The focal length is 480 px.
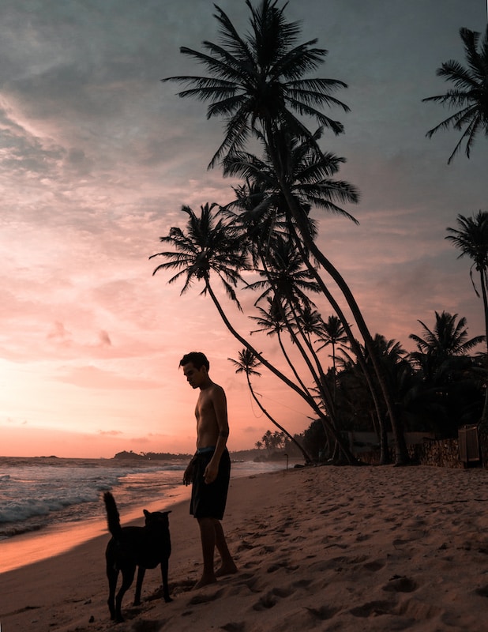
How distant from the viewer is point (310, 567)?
345 centimetres

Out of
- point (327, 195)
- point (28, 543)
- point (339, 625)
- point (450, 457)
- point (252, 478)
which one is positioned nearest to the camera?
point (339, 625)

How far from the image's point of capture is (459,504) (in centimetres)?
590

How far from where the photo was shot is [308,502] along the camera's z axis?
8.84m

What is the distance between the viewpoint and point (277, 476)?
75.4 ft

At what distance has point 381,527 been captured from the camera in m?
4.70

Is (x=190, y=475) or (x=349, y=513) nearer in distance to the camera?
(x=190, y=475)

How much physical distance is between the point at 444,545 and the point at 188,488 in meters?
16.9

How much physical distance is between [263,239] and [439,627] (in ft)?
65.6

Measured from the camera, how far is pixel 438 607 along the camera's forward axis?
2436 millimetres

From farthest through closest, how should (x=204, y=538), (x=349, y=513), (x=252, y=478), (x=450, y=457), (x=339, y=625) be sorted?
1. (x=252, y=478)
2. (x=450, y=457)
3. (x=349, y=513)
4. (x=204, y=538)
5. (x=339, y=625)

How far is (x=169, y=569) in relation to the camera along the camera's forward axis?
4.84m

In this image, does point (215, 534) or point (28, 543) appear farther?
point (28, 543)

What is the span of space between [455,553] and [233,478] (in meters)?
24.9

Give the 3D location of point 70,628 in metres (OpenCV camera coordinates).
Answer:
(-1.14, 2.06, 3.14)

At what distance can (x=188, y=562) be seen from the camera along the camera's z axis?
16.7 feet

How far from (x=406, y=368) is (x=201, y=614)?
30660 millimetres

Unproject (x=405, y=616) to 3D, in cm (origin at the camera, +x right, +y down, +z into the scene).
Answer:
(82, 153, 243)

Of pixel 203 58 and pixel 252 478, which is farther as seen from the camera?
pixel 252 478

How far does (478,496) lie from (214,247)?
18.4 m

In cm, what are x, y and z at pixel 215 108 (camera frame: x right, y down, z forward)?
(-102, -731, 1681)

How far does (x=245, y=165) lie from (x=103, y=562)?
1645 centimetres

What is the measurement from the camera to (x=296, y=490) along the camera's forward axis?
13.2 m
